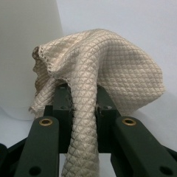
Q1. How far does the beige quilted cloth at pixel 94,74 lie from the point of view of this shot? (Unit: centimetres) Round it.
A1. about 9 centimeters

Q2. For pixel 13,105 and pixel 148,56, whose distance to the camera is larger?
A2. pixel 13,105

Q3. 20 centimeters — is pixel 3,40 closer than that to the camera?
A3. yes

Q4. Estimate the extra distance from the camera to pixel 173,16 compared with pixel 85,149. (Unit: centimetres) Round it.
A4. about 18 centimeters

